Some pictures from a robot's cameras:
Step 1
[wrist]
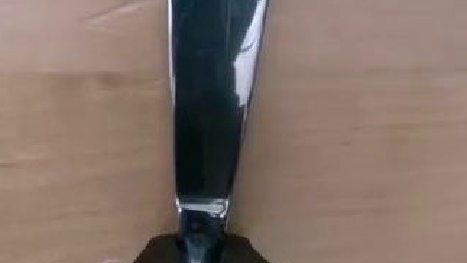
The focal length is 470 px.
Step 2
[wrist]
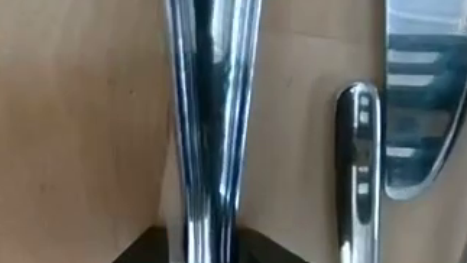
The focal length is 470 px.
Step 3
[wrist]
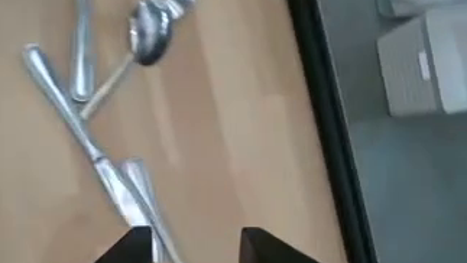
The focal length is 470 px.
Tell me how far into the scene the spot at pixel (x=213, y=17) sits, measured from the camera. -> Roughly 0.460 metres
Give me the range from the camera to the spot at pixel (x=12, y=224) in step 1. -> Roughly 0.096 metres
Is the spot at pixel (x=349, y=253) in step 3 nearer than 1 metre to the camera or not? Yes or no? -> Yes
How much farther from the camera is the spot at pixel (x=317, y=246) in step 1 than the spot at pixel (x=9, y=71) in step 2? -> 0.023 metres
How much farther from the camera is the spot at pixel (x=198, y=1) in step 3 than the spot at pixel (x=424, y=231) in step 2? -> 0.350 metres
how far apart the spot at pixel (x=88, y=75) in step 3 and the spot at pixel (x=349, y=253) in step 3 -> Roughly 0.308 metres
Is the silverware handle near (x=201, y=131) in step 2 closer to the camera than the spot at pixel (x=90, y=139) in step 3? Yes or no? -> Yes
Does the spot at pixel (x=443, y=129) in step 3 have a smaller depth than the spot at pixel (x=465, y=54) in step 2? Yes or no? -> No
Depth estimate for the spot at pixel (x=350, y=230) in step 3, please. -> Roughly 0.484 metres
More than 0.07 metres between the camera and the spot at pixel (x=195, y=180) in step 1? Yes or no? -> Yes
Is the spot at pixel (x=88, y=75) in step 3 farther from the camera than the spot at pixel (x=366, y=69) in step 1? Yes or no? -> Yes
